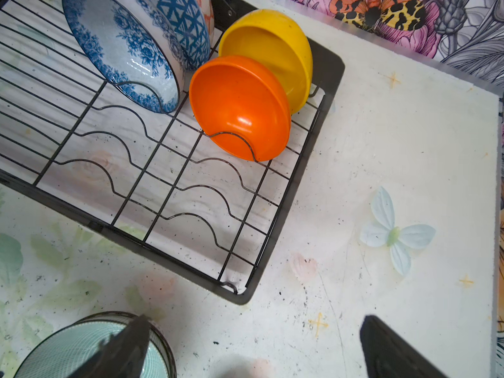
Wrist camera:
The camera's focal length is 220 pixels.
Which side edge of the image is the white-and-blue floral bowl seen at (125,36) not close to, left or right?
Right.
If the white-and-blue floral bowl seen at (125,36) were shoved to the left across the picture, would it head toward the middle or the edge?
The edge.
